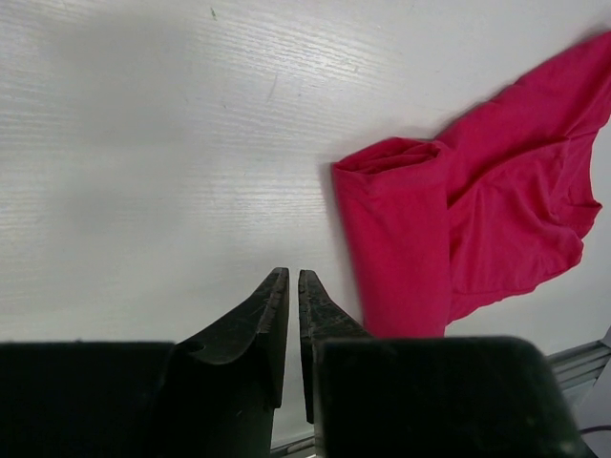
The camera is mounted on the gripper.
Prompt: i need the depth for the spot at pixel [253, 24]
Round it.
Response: I'd say 8 in.

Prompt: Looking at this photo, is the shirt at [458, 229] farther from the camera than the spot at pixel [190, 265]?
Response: Yes.

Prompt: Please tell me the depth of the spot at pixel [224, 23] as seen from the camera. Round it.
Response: Roughly 7 in from the viewpoint.

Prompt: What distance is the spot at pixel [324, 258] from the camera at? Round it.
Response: About 11 in.

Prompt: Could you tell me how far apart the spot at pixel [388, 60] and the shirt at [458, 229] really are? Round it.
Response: Close to 6 in.

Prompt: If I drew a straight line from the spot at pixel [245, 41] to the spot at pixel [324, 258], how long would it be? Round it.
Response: Looks like 6 in.

